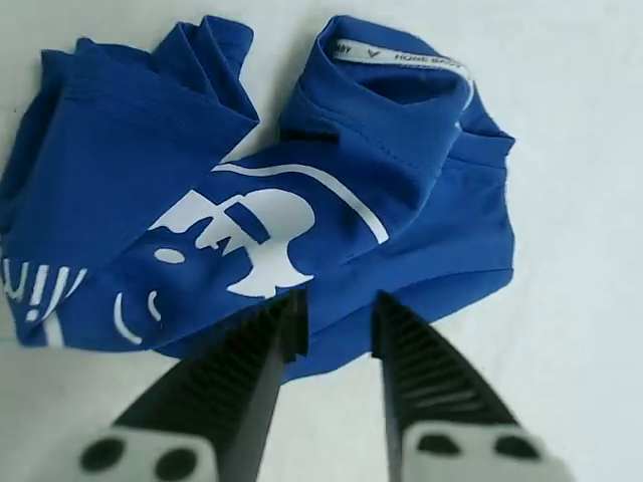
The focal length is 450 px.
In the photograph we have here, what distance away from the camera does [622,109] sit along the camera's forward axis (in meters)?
0.246

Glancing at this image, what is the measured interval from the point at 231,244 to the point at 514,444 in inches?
5.84

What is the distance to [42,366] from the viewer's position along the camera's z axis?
21.1 centimetres

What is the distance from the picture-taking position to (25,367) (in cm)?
21.0

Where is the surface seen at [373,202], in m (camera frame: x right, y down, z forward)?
(0.018, -0.017, 0.202)

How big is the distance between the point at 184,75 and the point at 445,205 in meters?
0.139

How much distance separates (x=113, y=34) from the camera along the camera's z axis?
21.3 cm

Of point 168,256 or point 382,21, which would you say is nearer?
point 168,256

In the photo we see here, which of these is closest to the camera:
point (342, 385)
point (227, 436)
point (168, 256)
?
point (227, 436)

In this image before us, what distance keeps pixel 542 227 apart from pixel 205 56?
0.189m

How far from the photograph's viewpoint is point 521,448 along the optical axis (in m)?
0.075

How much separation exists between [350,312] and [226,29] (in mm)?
146

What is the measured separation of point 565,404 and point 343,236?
0.155 meters

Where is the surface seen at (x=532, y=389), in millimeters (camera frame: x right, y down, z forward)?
(106, 78, 241)

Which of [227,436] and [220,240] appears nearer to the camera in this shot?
[227,436]

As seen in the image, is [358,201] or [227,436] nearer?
[227,436]

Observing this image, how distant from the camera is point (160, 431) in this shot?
80 mm

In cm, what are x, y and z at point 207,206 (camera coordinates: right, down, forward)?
(-5.6, -1.6, 20.2)

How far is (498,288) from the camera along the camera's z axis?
9.23 inches

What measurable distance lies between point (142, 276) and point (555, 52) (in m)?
0.235

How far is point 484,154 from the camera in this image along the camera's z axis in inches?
9.07

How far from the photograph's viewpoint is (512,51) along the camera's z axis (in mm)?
238

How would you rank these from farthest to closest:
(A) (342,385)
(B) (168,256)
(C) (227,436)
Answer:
(A) (342,385) → (B) (168,256) → (C) (227,436)
